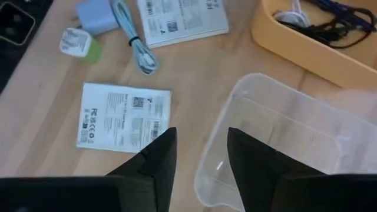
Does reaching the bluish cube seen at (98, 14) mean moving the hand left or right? left
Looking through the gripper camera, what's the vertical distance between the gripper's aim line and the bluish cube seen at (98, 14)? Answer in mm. up: 79mm
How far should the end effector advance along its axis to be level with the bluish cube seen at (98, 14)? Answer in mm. ~164mm
